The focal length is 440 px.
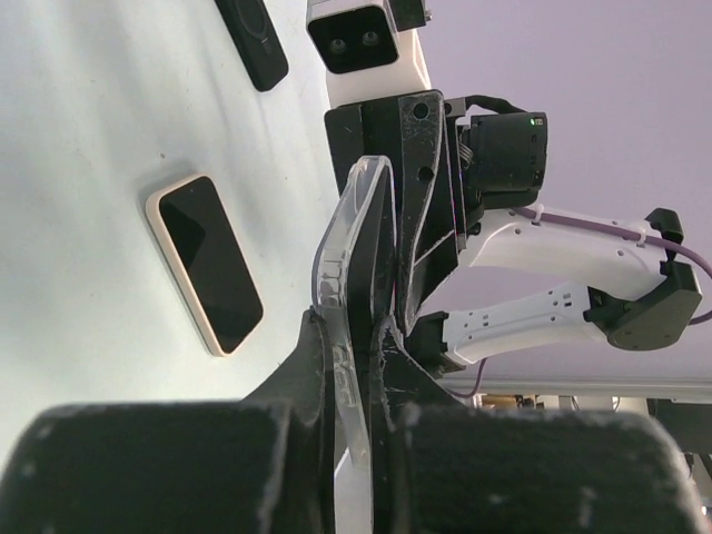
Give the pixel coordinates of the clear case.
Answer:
[339, 245]

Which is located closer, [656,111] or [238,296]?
[238,296]

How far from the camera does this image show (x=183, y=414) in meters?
0.034

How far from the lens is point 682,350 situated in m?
0.853

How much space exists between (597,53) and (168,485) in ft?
2.861

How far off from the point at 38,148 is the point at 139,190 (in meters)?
0.071

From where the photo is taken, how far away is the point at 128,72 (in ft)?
1.036

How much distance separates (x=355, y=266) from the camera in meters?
0.140

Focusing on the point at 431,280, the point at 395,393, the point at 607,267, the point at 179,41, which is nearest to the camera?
the point at 395,393

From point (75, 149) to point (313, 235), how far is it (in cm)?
31.4

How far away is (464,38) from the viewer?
760 mm

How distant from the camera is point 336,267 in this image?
132 millimetres

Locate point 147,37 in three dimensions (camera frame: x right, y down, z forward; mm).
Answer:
(-165, -182, 335)

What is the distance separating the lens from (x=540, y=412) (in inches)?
1.32

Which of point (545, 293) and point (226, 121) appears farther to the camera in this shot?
point (545, 293)

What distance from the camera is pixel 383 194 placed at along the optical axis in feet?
0.513

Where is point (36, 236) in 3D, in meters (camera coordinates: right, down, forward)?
(-0.186, -0.020, 0.248)

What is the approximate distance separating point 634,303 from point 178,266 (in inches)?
16.42
